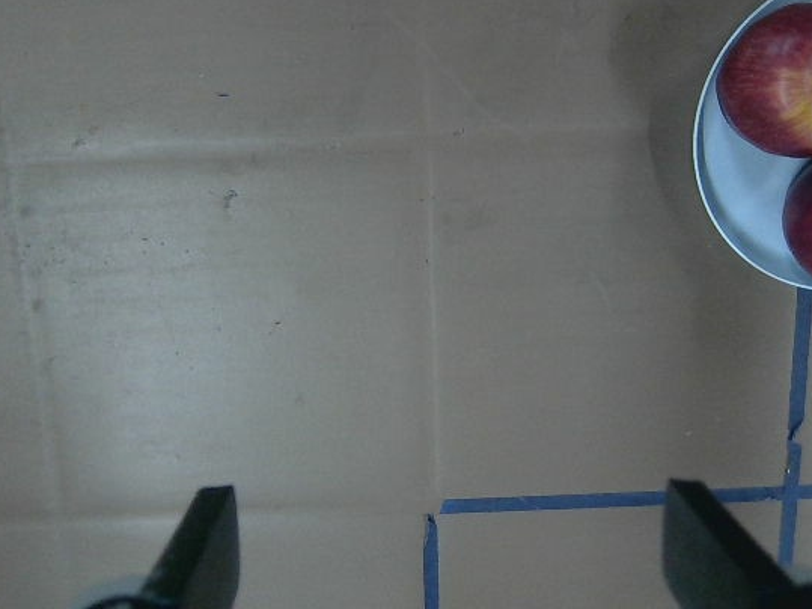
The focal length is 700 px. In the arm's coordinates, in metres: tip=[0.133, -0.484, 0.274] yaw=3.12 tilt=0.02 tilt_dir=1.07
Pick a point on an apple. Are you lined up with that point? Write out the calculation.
Apple: at (794, 82)
Spot straight below the gripper: (420, 292)
Error right in the picture ≈ 0.186 m
Error up in the picture ≈ 0.115 m
Picture right, in the arm's axes = (cos(yaw), sin(yaw)) = (cos(3.12), sin(3.12)) = (-1.000, 0.022)
Picture up, in the arm's axes = (-sin(yaw), cos(yaw)) = (-0.022, -1.000)
Move = error right × picture right + error up × picture up = 0.186 × (-1.000, 0.022) + 0.115 × (-0.022, -1.000) = (-0.189, -0.111) m
Goal = tip + move = (0.133, -0.484) + (-0.189, -0.111) = (-0.056, -0.595) m
Length of the move = √((-0.189)² + (-0.111)²) = 0.219 m
Lined up (within 0.02 m)? 0.219 ≥ 0.02, so no
